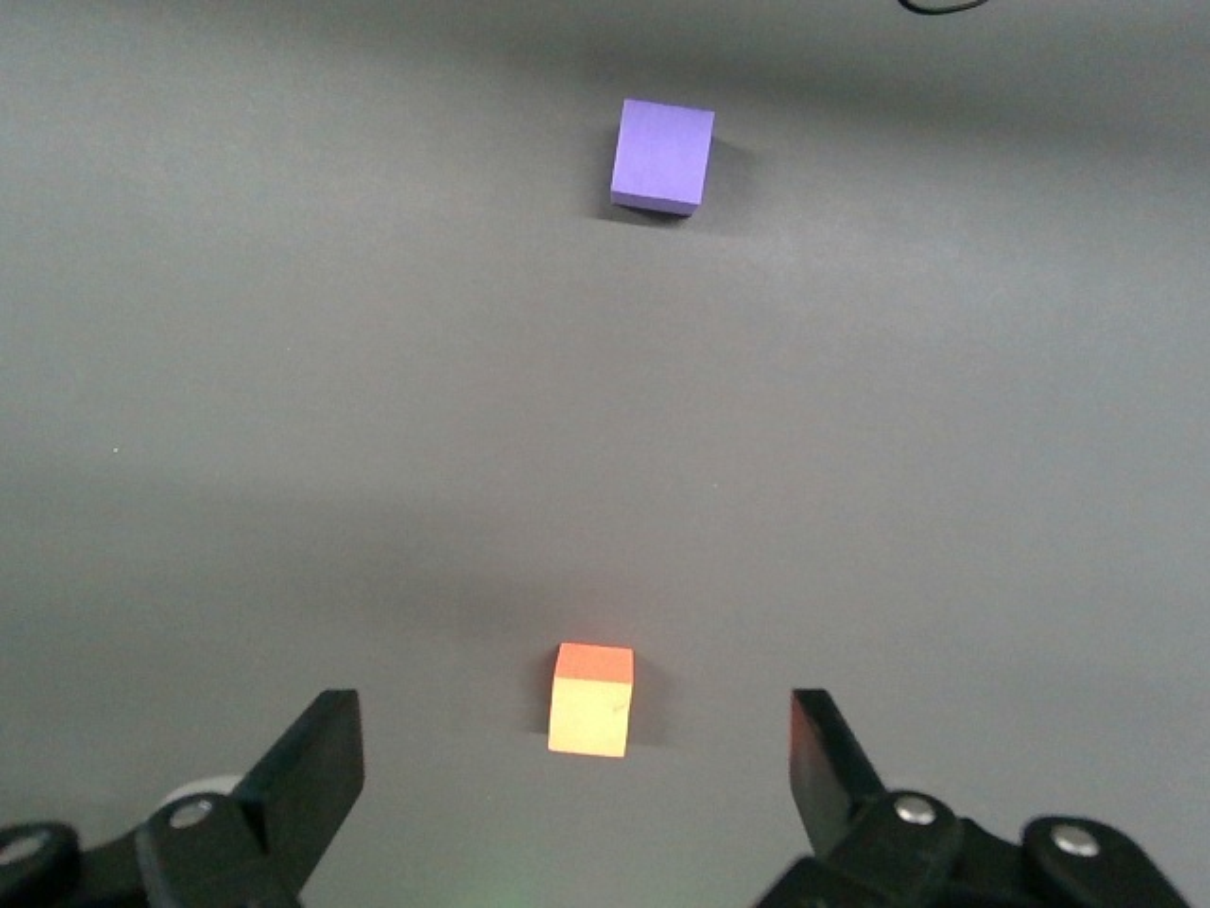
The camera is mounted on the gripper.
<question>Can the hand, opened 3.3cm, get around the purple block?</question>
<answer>No.</answer>
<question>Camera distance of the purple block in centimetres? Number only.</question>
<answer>48.5</answer>
